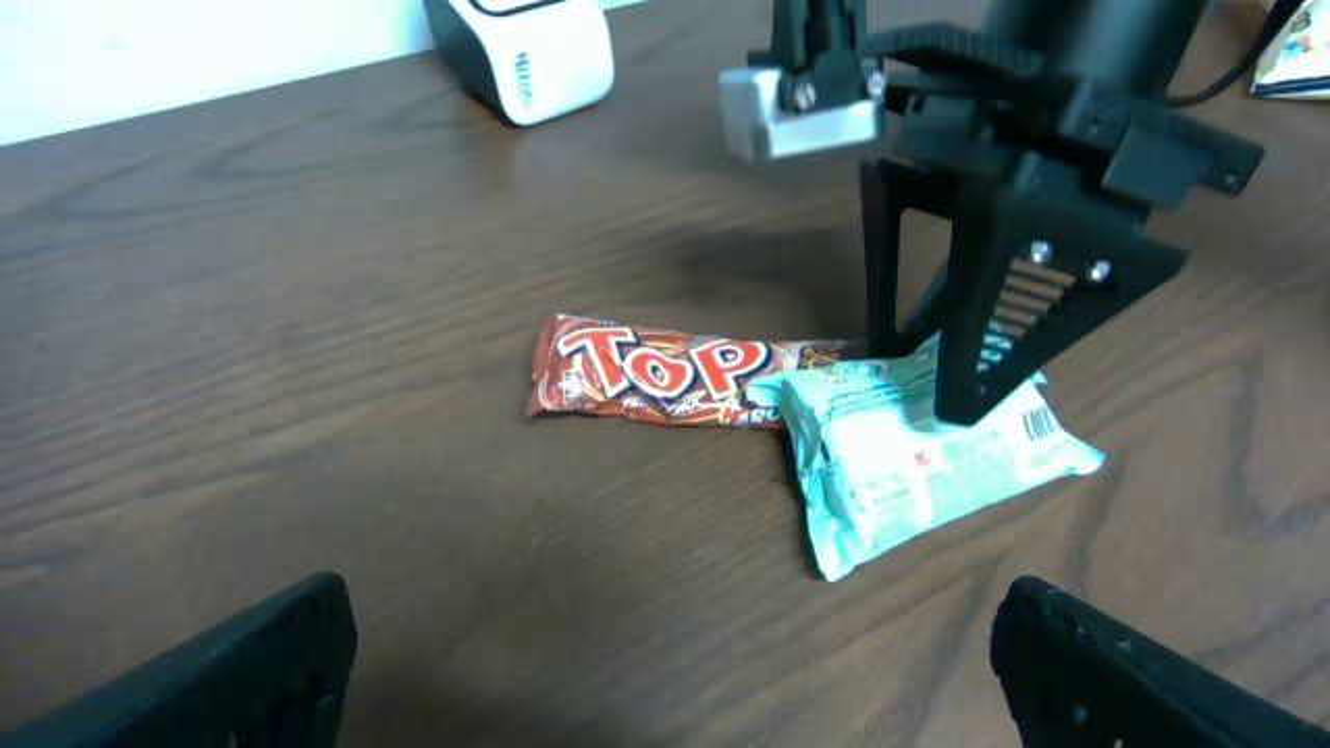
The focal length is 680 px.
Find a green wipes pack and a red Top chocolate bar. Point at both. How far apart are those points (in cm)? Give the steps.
Green wipes pack: pixel (902, 470), depth ≈ 23.9 cm
Red Top chocolate bar: pixel (649, 375), depth ≈ 27.5 cm
Gap in the image plane ≈ 9.7 cm
Depth gap = 27.5 - 23.9 = 3.6 cm
Straight-line distance = √(gap in the image plane² + depth gap²) = √(9.7² + 3.6²) = 10.3 cm
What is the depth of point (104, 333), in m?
0.310
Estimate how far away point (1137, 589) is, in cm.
23.9
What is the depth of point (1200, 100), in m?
0.477
